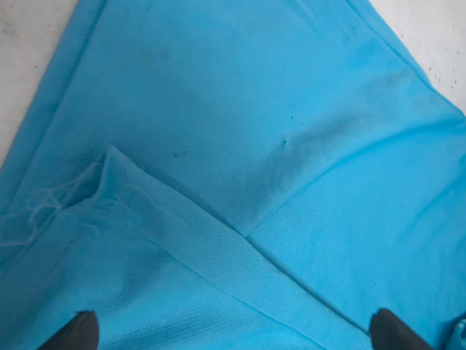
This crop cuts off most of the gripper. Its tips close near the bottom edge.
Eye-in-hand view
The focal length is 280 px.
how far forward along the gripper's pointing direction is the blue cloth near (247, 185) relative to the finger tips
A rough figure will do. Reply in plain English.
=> Still 8 centimeters.
